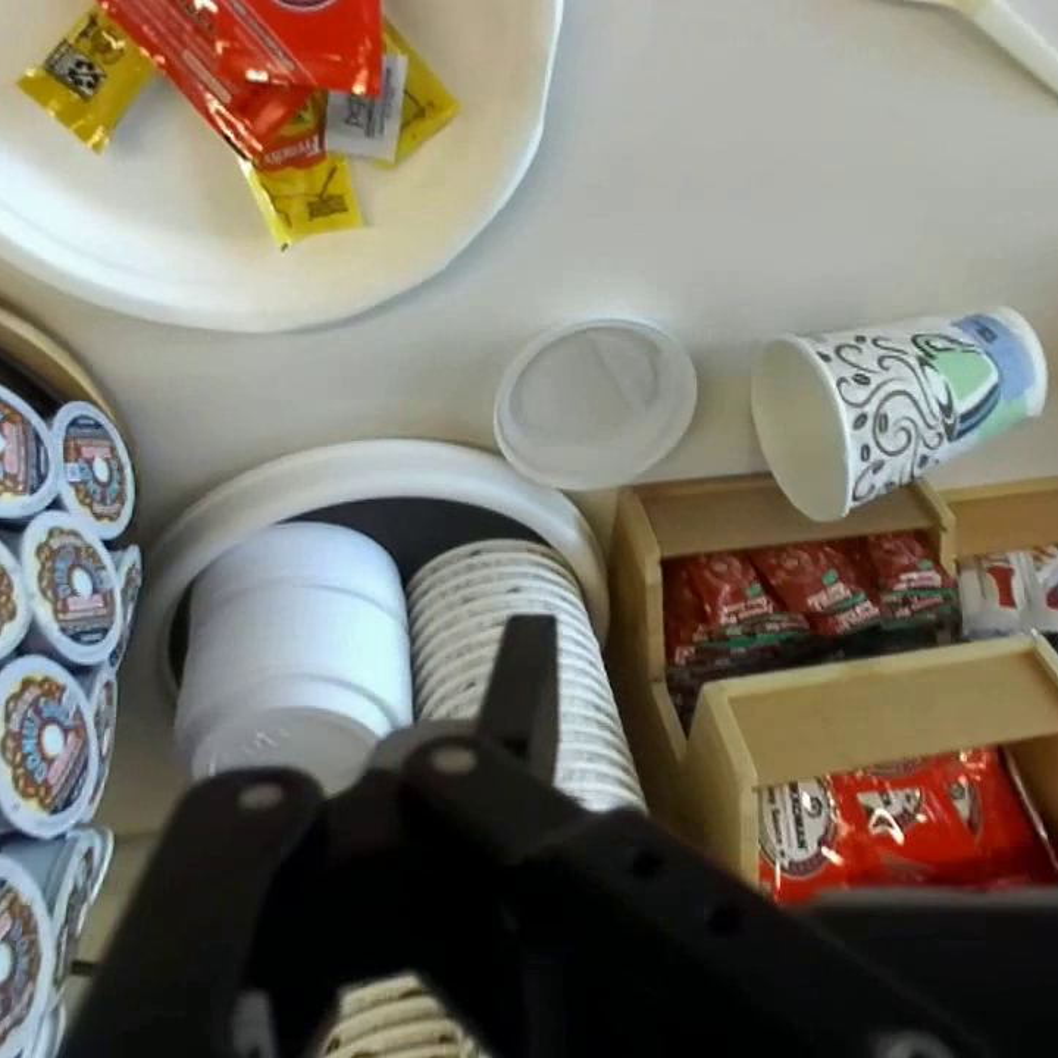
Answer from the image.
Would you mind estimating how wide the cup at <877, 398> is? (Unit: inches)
~2.8 inches
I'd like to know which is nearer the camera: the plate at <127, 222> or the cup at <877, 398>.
the plate
